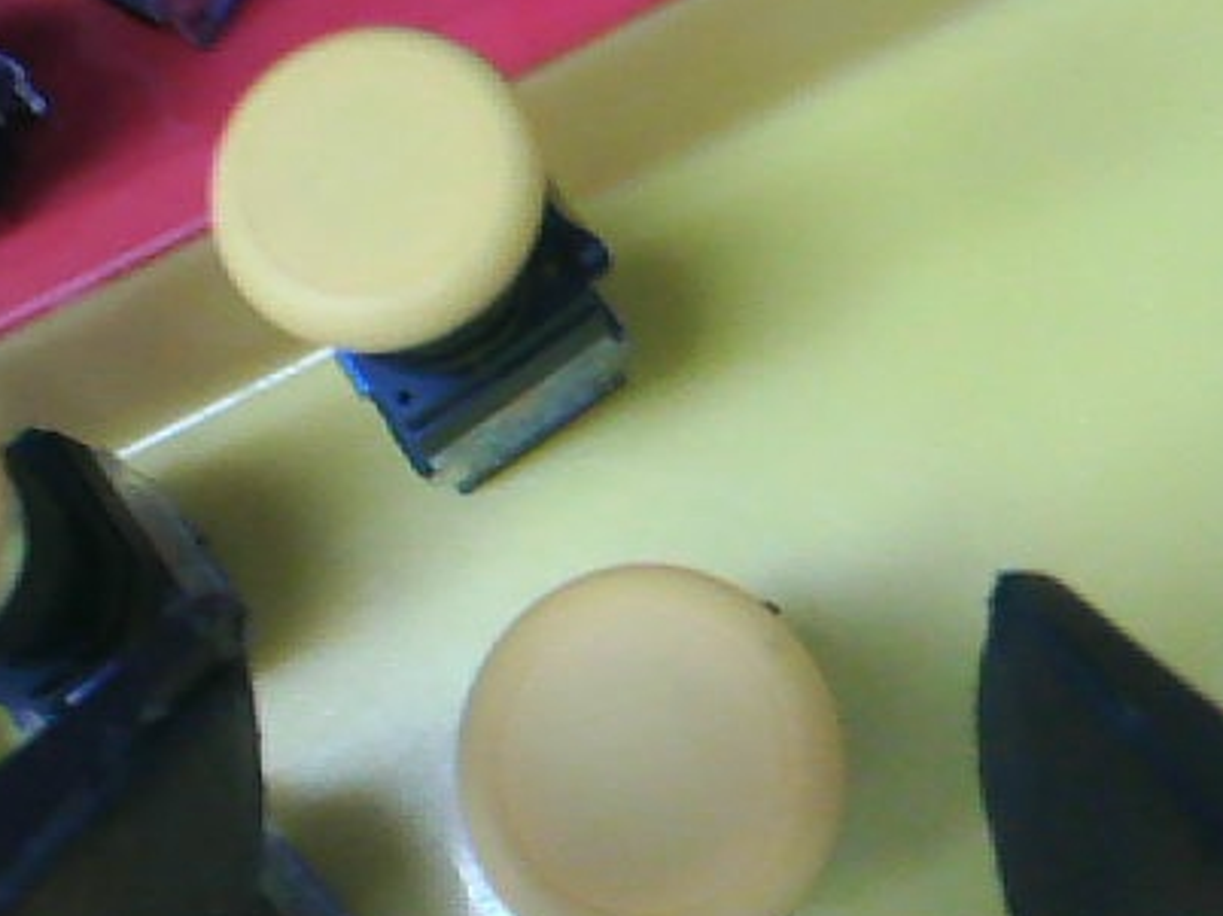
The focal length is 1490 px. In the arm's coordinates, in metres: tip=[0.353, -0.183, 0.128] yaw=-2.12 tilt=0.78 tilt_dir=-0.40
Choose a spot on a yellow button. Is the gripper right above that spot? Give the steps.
Yellow button: at (378, 174)
Going straight down, the gripper lands at: (694, 749)
Offset right in the picture ~ -0.033 m
Offset up in the picture ~ 0.063 m
Picture right, in the arm's axes = (cos(yaw), sin(yaw)) = (cos(-2.12), sin(-2.12)) = (-0.522, -0.853)
Picture up, in the arm's axes = (-sin(yaw), cos(yaw)) = (0.853, -0.522)
Move = offset right * picture right + offset up * picture up = -0.033 * (-0.522, -0.853) + 0.063 * (0.853, -0.522) = (0.071, -0.005) m
Goal = tip + move = (0.353, -0.183) + (0.071, -0.005) = (0.424, -0.188) m
Distance to move = sqrt(0.071**2 + (-0.005)**2) = 0.071 m
Lined up (within 0.02 m)? 0.071 >= 0.02, so no
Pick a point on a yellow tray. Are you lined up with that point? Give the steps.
Yellow tray: at (1099, 217)
Going straight down, the gripper lands at: (694, 749)
Offset right in the picture ~ 0.060 m
Offset up in the picture ~ 0.088 m
Picture right, in the arm's axes = (cos(yaw), sin(yaw)) = (cos(-2.12), sin(-2.12)) = (-0.522, -0.853)
Picture up, in the arm's axes = (-sin(yaw), cos(yaw)) = (0.853, -0.522)
Move = offset right * picture right + offset up * picture up = 0.060 * (-0.522, -0.853) + 0.088 * (0.853, -0.522) = (0.044, -0.097) m
Goal = tip + move = (0.353, -0.183) + (0.044, -0.097) = (0.397, -0.280) m
Distance to move = sqrt(0.044**2 + (-0.097)**2) = 0.107 m
Lined up (within 0.02 m)? 0.107 >= 0.02, so no
